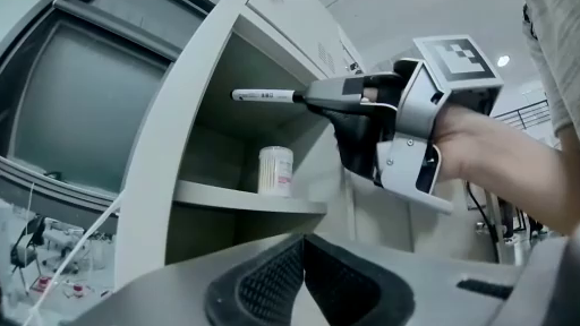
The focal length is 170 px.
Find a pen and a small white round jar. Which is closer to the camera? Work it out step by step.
Pen: pixel (265, 94), depth ≈ 20.5 cm
Small white round jar: pixel (274, 168), depth ≈ 25.1 cm
Comparison: 20.5 < 25.1
Closer to the camera: pen
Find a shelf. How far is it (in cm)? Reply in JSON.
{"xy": [238, 196], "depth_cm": 18.8}
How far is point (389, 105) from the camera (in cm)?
13.6
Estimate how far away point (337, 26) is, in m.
0.55
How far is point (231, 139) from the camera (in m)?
0.57
